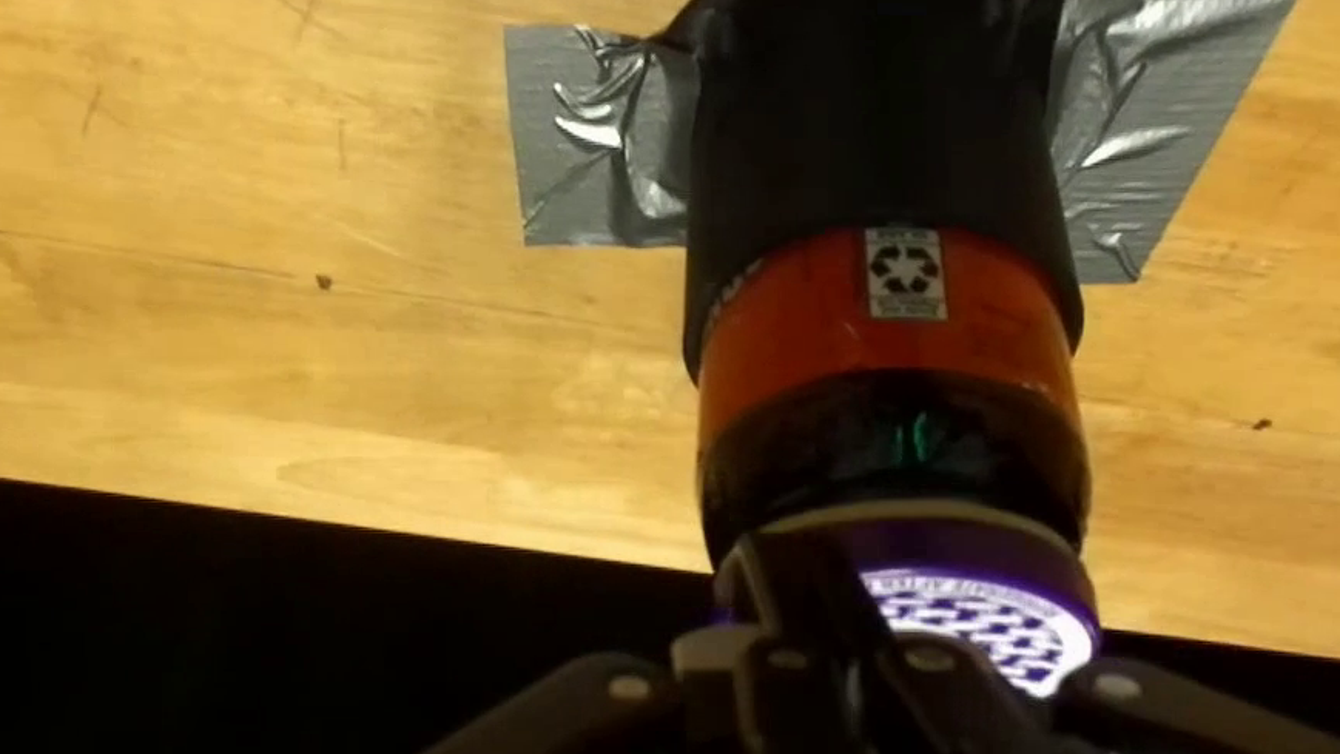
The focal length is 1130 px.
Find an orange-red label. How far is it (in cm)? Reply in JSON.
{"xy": [885, 298], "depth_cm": 19.1}
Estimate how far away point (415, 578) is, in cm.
59.0
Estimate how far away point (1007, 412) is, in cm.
18.1
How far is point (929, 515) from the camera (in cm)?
17.2
